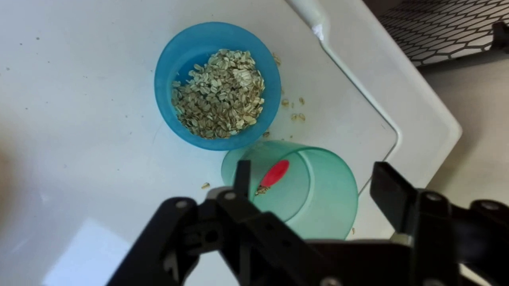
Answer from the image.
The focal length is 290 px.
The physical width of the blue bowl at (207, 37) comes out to 12.1 centimeters.
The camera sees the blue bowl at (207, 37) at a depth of 28.0 centimeters.
